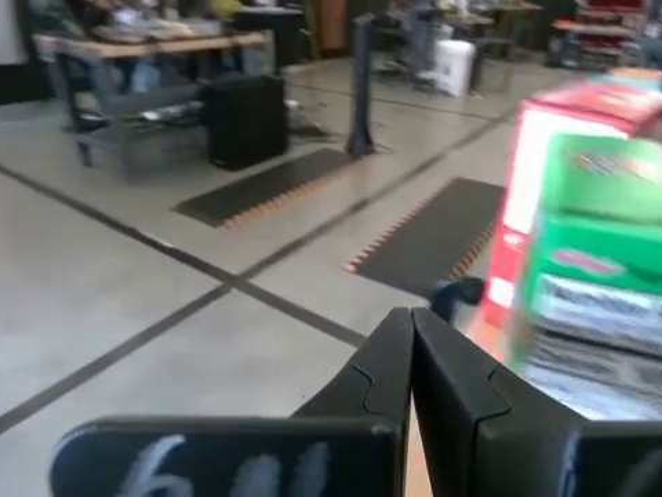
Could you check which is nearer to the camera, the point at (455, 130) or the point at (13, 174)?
the point at (13, 174)
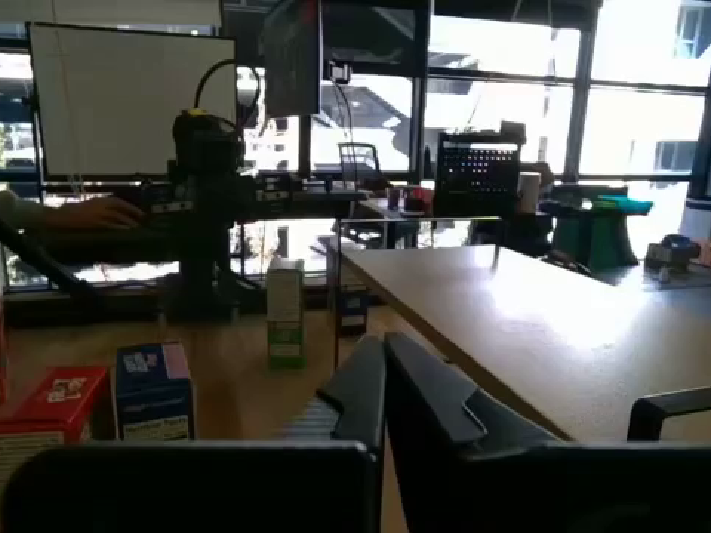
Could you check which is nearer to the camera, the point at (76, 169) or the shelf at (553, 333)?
the shelf at (553, 333)
